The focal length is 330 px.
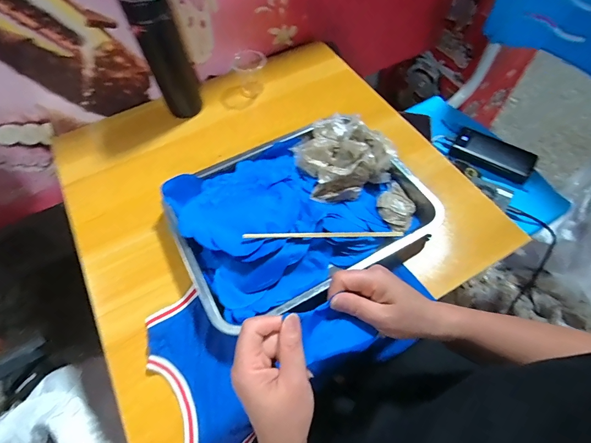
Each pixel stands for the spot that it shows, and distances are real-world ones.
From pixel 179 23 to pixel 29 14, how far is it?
0.766ft

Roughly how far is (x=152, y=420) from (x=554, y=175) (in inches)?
81.19

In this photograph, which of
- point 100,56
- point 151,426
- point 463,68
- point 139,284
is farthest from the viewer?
point 463,68

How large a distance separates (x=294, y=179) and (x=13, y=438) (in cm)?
62.7

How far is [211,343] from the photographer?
1.393ft

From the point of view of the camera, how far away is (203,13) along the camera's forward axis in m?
0.650

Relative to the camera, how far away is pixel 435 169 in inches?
22.92

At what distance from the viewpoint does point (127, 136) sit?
0.702 m

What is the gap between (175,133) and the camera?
616mm

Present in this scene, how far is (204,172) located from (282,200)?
148 mm

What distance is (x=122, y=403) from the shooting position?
398 millimetres

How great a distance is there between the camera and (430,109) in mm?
857

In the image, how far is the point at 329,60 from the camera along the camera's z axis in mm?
757

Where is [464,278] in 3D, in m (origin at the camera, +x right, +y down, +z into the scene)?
(0.256, 0.087, 0.501)

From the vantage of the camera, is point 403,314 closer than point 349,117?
Yes

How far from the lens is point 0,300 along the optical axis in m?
1.002

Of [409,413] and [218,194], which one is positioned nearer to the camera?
[409,413]

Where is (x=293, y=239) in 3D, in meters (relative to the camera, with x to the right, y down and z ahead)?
(-0.003, 0.025, 0.454)

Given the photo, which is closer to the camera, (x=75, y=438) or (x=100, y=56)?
(x=75, y=438)

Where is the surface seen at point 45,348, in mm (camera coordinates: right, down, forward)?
(-681, 347, 901)

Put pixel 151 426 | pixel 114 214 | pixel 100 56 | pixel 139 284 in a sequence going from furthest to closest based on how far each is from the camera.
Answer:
pixel 100 56 → pixel 114 214 → pixel 139 284 → pixel 151 426

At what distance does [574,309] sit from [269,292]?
94.9cm

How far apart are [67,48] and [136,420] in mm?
602
